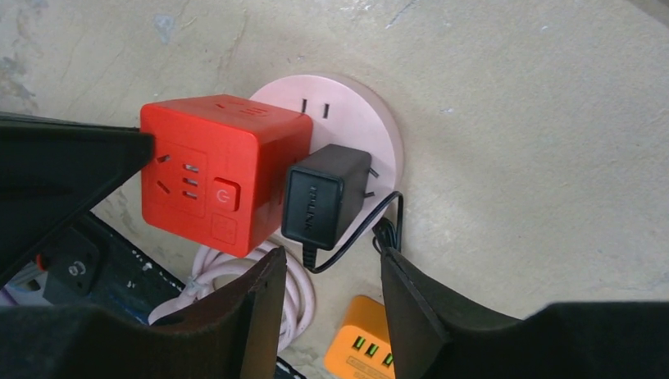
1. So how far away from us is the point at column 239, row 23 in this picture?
21.7 centimeters.
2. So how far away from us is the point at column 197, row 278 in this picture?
28.4 centimeters.
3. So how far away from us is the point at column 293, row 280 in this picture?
26.4 centimeters.
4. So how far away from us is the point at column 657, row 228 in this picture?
18.4 centimeters.
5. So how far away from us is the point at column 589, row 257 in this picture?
19.9 centimeters.
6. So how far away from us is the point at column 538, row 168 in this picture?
19.2 centimeters.
